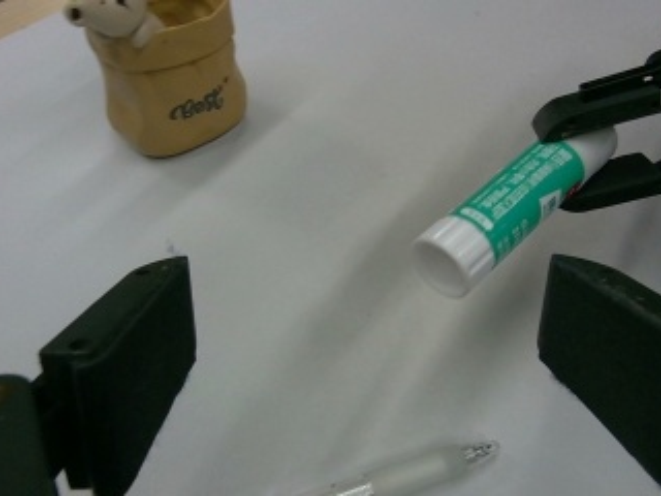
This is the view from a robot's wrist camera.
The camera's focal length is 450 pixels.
The z-distance from the camera to the pen holder is 24.0 centimeters.
By my estimate, the glue stick is 14.8 centimeters from the camera.
Taking depth into account, the glue stick near column 474, row 236 and the pen holder near column 176, row 91 are 17.8 centimeters apart.
To fit around the glue stick, the fingers should spread 2.3 centimeters.
Measured along its longest side, the glue stick is about 8.0 centimeters.
